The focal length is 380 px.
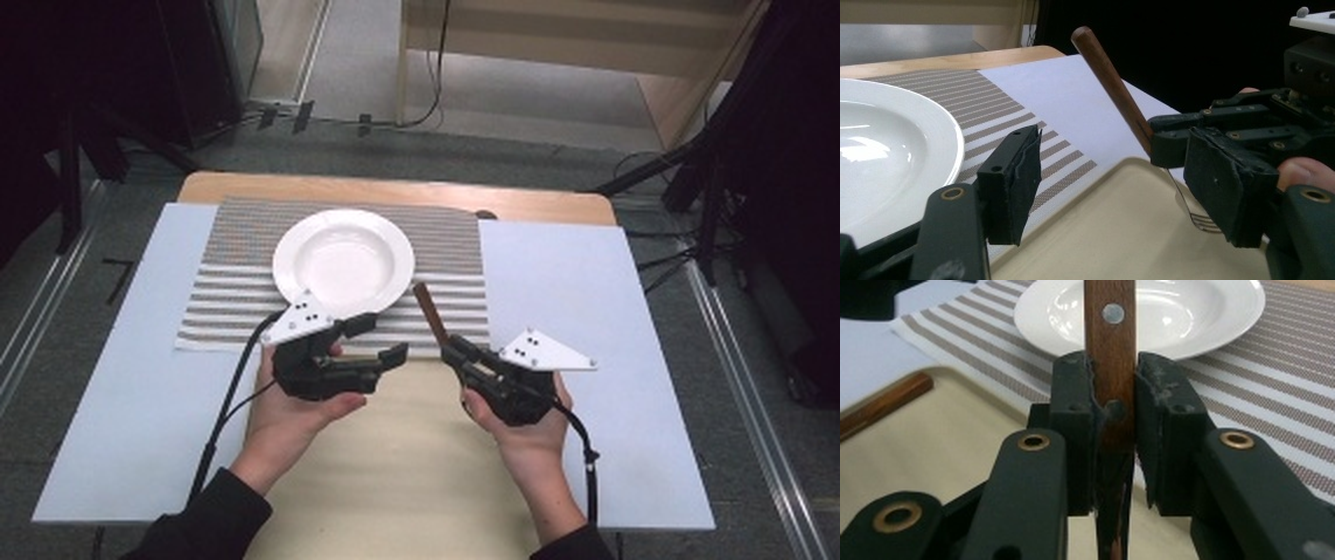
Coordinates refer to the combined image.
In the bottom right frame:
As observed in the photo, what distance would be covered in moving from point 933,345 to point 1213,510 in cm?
35.6

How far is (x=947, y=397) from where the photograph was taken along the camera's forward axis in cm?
30.3

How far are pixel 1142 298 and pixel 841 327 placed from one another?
0.34 m

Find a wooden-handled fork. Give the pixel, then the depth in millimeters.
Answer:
[1109,315], 94 millimeters

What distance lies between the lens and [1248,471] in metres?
0.06

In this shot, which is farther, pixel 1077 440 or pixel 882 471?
pixel 882 471

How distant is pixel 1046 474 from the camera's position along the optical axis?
2.48 inches

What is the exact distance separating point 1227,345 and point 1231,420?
0.09 meters

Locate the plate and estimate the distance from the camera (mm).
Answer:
[1170,293], 366 mm

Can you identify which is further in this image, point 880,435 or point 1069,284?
point 1069,284

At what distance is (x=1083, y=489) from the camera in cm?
7.9

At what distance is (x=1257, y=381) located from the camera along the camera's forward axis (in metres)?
0.28

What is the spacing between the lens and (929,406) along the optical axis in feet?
0.98

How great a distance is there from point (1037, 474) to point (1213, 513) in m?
0.04

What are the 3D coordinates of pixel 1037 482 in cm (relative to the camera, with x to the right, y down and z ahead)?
(-0.8, 1.0, 6.1)

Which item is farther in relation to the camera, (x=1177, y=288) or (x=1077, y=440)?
(x=1177, y=288)

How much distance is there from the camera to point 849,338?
1.322ft

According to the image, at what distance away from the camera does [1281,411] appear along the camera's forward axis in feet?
0.83

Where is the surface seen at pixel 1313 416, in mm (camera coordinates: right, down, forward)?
(148, -2, 248)
